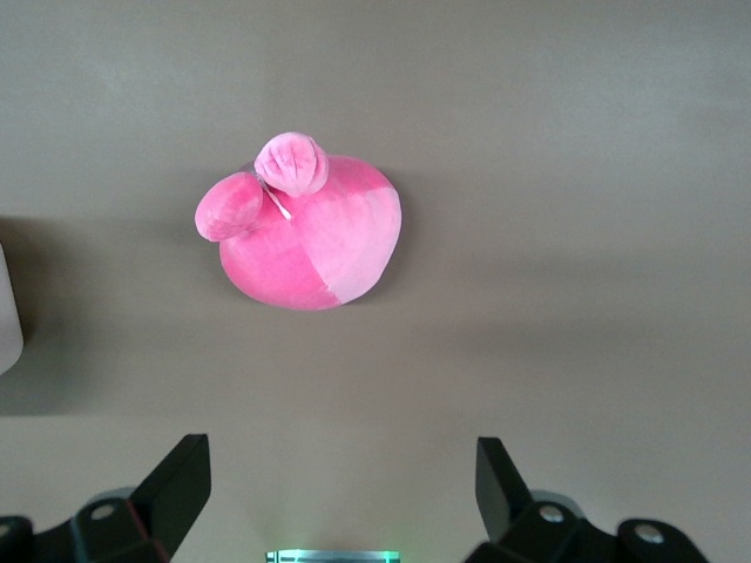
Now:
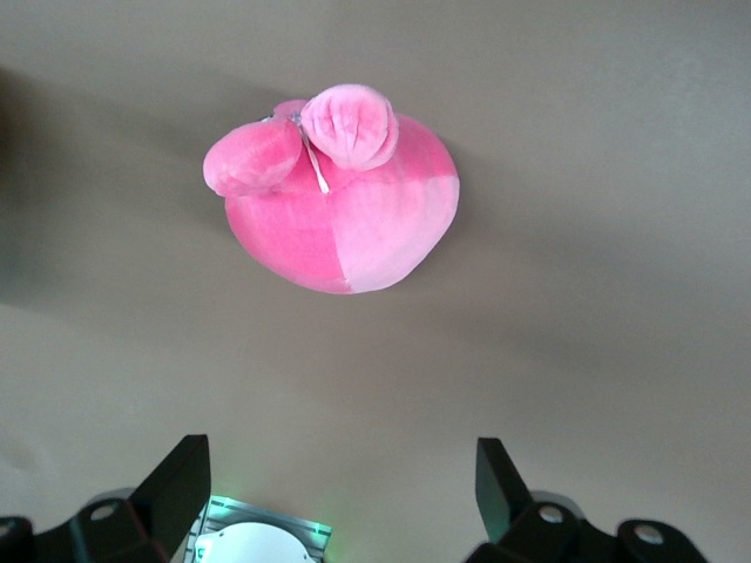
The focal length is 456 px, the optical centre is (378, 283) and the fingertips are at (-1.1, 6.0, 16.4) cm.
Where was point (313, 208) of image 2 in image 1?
[283, 233]
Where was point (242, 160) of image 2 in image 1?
[220, 204]
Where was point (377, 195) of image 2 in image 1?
[328, 210]
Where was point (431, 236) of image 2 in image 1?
[385, 237]
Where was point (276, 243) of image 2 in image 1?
[265, 272]
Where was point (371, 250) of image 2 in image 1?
[338, 255]
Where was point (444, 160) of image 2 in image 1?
[377, 177]
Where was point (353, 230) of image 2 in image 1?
[318, 241]
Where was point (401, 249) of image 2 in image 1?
[364, 251]
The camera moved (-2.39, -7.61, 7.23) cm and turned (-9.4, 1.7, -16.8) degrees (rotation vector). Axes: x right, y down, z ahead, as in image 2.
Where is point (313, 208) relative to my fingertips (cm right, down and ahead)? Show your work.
Same point in image 1: (283, 233)
Lens distortion: small
Corrected for the turn = (283, 233) rotated by (9.4, -1.7, 16.8) degrees = (296, 127)
Shift in y = 127 - 208 = -81 px
Pixels from centre = 127 - 283 = -156 px
Depth = (focal length * move down - pixels from centre * move ahead) / shift = (456 * (-7.61) - (-156) * 7.23) / (-81) = (-3470.16 - (-1127.88)) / (-81) = -2342.28 / (-81) = 28.9 cm
Right of the camera = (x - centre x) * depth / focal length = (313 - 378) * 28.9 / 456 = -4.1 cm
Down from the camera = (y - centre y) * depth / focal length = (208 - 283) * 28.9 / 456 = -4.8 cm
From the fingertips = (right, down, depth) - fingertips = (-4.1, -4.8, 28.9) - (-1.1, 6.0, 16.4) = (-3.0, -10.8, 12.5) cm
Between the fingers? no
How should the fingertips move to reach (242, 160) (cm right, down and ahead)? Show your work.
Same point in image 1: (220, 204)
Lens distortion: small
Corrected for the turn = (220, 204) rotated by (9.4, -1.7, 16.8) degrees = (239, 76)
Shift in y = 76 - 160 = -84 px
Pixels from centre = 76 - 283 = -207 px
Depth = (focal length * move down - pixels from centre * move ahead) / shift = (456 * (-7.61) - (-207) * 7.23) / (-84) = (-3470.16 - (-1496.61)) / (-84) = -1973.55 / (-84) = 23.5 cm
Right of the camera = (x - centre x) * depth / focal length = (242 - 378) * 23.5 / 456 = -7.0 cm
Down from the camera = (y - centre y) * depth / focal length = (160 - 283) * 23.5 / 456 = -6.3 cm
From the fingertips = (right, down, depth) - fingertips = (-7.0, -6.3, 23.5) - (-1.1, 6.0, 16.4) = (-5.9, -12.3, 7.1) cm
Between the fingers? no
